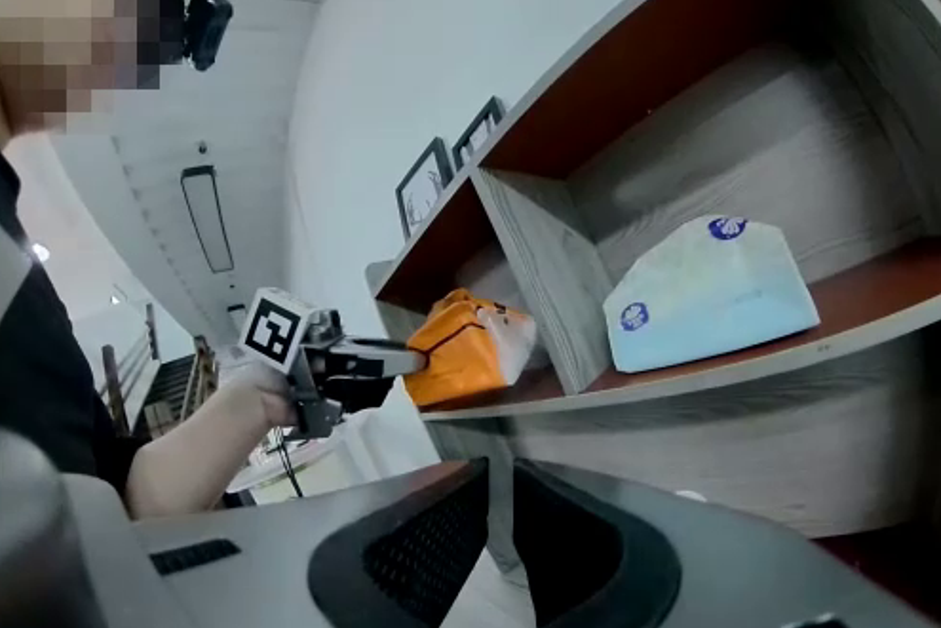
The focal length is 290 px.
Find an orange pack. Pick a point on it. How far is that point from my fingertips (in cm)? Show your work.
Where the fingertips would meet: at (487, 460), depth ≈ 10.7 cm
Orange pack: at (455, 337), depth ≈ 31.3 cm
Ahead = object depth - fingertip depth = 31.3 - 10.7 = 20.6 cm
Right of the fingertips ≈ -4.8 cm
Down from the fingertips ≈ -3.9 cm
Straight-line distance = √(ahead² + right² + down²) = √(20.6² + (-4.8)² + (-3.9)²) = 21.5 cm
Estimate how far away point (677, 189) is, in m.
0.23
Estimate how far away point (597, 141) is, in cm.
25.4
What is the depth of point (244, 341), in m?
0.22
